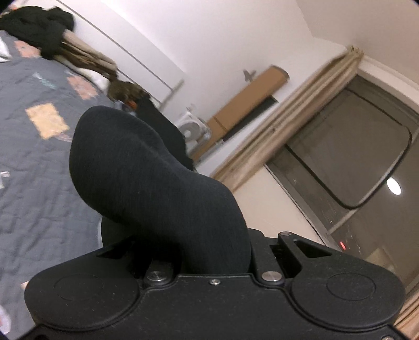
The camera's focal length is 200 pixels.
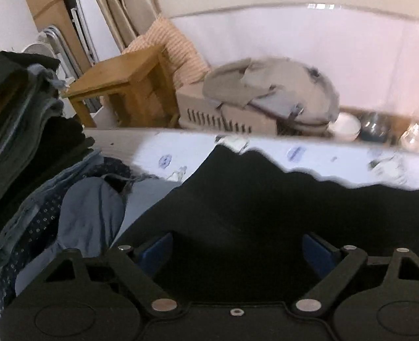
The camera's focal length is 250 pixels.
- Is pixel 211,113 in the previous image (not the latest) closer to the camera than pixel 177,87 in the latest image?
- nope
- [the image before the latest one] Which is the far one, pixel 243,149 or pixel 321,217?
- pixel 243,149
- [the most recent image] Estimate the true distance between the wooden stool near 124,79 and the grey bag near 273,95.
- roughly 0.4 m
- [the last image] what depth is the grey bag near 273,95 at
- roughly 0.7 m
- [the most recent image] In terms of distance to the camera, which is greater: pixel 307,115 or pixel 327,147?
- pixel 307,115
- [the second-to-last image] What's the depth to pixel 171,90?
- roughly 1.7 m
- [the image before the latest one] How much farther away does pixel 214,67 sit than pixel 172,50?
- roughly 0.3 m
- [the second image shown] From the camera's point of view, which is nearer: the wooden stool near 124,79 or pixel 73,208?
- pixel 73,208
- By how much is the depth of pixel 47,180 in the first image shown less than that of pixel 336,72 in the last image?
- 0.4 m
